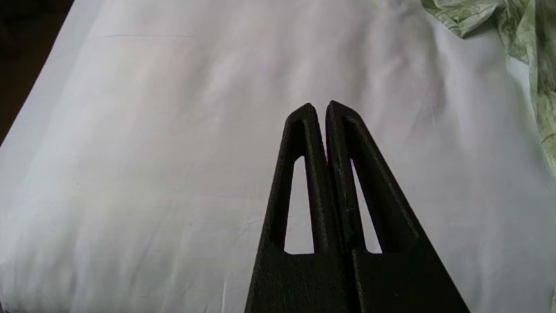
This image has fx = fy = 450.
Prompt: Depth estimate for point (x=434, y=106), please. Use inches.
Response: about 13.7 inches

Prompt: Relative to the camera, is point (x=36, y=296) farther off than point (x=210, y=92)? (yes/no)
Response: no

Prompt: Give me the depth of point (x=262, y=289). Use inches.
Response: about 3.1 inches

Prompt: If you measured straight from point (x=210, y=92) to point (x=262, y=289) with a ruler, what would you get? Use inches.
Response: about 10.6 inches

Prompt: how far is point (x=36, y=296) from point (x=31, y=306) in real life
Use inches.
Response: about 0.3 inches

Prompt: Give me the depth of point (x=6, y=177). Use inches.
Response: about 11.6 inches

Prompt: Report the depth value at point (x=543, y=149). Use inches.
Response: about 12.1 inches

